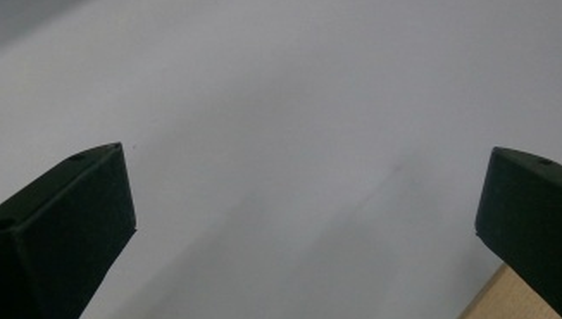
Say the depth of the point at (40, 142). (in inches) 5.8 in.
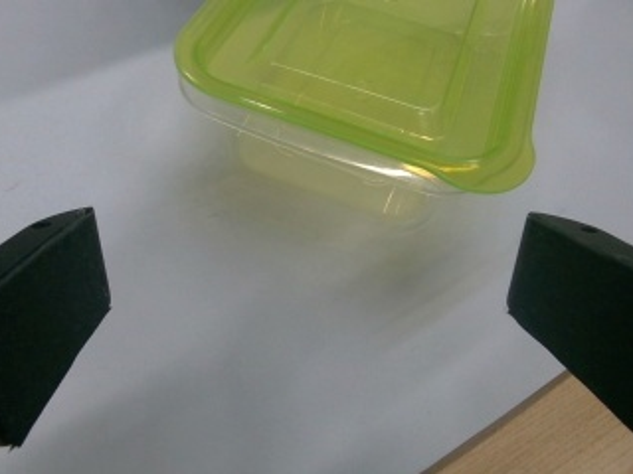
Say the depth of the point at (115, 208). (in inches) 6.2 in.
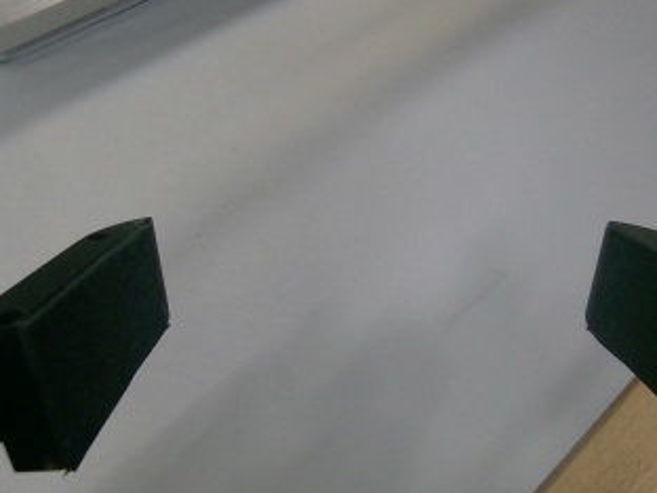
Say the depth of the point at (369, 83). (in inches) 7.4 in.
